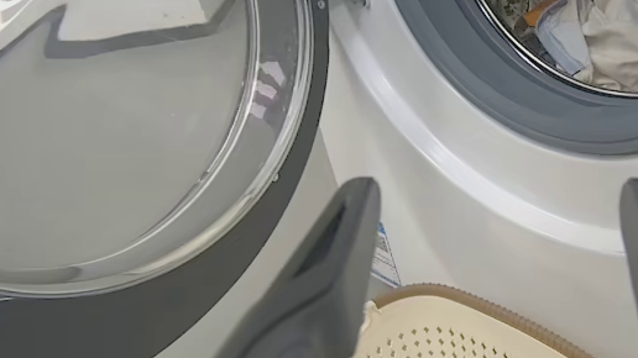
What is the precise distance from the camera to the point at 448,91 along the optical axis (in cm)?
48.8

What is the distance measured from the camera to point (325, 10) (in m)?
0.50

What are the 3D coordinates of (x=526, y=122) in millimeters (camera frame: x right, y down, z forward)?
(155, -41, 440)

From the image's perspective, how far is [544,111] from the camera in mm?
432

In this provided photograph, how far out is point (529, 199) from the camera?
0.48 meters

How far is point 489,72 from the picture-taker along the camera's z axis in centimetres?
45.8

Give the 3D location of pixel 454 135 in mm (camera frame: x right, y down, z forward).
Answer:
(114, -36, 509)

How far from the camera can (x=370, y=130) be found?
22.79 inches

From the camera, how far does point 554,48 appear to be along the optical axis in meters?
0.49

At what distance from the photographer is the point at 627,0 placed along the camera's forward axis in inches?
17.85

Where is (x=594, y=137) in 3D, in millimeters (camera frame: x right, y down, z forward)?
(191, -26, 397)

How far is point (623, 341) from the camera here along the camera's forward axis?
1.463 ft

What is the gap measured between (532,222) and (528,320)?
4.27 inches
